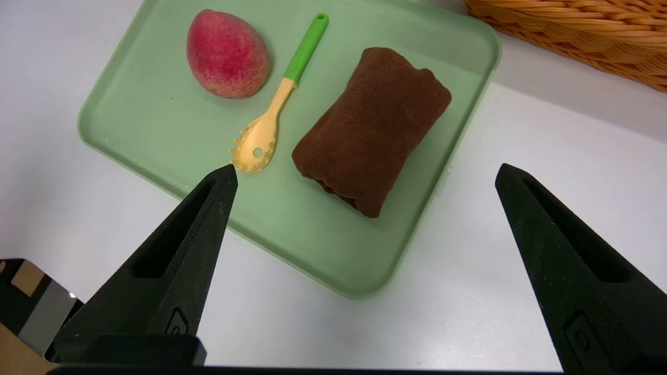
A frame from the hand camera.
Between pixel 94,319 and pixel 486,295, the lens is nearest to pixel 94,319.
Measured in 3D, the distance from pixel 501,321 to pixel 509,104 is 18.2 centimeters.
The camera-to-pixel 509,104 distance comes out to 29.4 centimeters.
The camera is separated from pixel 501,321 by 26.2 centimeters.
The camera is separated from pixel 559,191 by 27.3 centimeters.
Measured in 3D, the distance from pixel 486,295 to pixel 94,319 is 27.0 centimeters.
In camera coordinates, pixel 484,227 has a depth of 27.8 centimeters.
